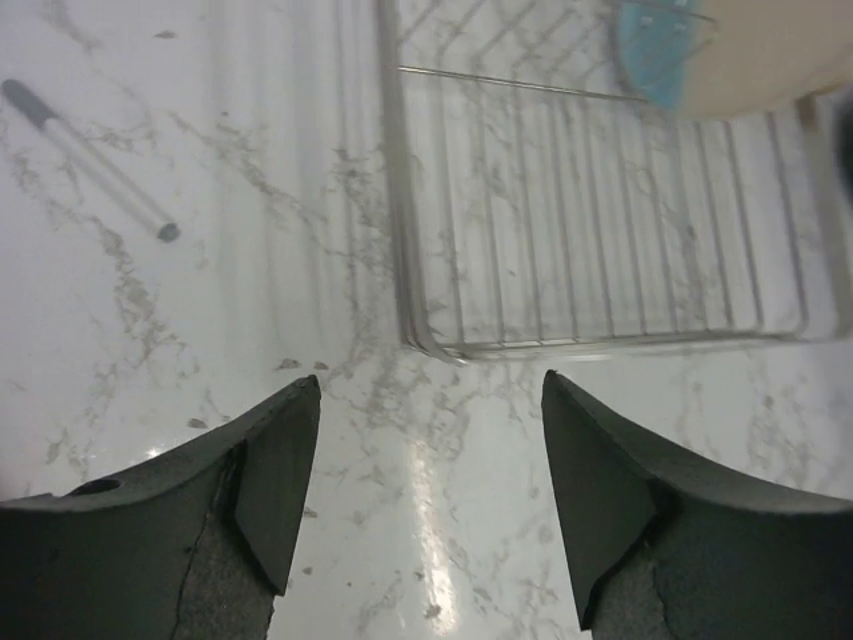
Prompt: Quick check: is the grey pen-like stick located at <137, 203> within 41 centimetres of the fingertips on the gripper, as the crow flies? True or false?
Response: True

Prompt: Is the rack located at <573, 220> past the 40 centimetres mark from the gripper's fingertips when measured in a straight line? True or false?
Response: False

